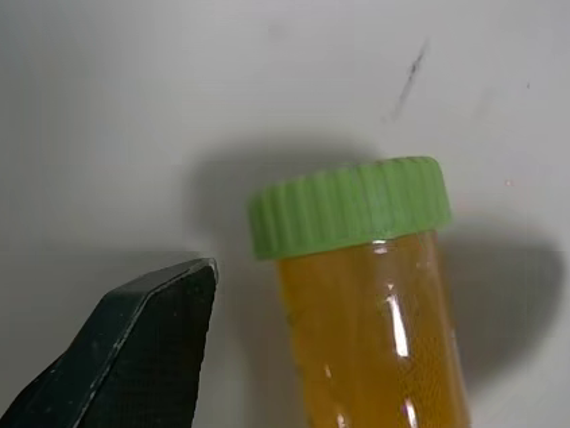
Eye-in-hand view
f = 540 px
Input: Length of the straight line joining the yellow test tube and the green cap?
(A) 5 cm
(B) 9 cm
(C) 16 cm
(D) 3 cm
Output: D
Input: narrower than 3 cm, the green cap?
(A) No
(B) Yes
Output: B
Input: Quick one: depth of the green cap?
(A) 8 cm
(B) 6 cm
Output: A
